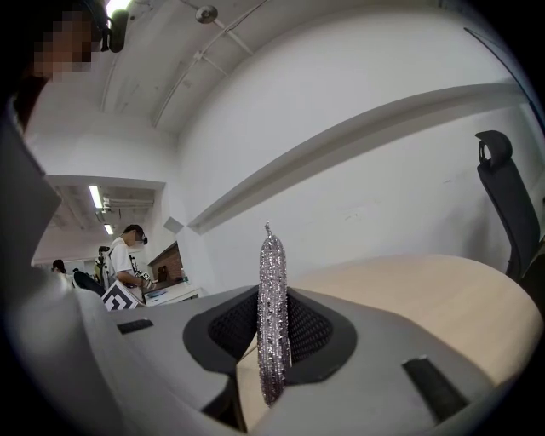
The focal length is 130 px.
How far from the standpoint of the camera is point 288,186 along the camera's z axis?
876mm

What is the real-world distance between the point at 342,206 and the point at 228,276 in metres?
1.27

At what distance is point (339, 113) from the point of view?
0.53 metres

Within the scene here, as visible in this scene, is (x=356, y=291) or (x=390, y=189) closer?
(x=356, y=291)

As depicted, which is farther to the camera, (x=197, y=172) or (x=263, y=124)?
(x=197, y=172)

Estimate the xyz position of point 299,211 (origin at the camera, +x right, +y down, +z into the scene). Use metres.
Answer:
(0.166, -0.050, 0.845)

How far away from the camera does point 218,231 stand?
1.32 metres

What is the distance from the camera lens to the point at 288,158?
2.537 feet

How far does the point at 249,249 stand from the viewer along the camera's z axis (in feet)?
3.58

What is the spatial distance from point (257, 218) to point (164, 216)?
1424 millimetres

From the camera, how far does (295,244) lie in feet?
2.86

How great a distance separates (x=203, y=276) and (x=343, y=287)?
149.6 centimetres

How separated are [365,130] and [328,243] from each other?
2.395ft

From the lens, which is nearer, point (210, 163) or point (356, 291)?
point (356, 291)

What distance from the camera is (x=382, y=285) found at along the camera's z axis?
0.34 meters

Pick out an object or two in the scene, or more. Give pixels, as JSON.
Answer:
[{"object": "person", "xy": [125, 256]}]

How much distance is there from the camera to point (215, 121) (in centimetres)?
109.7

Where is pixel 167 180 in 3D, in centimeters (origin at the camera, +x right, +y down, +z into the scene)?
(-144.8, -51.7, 140.4)
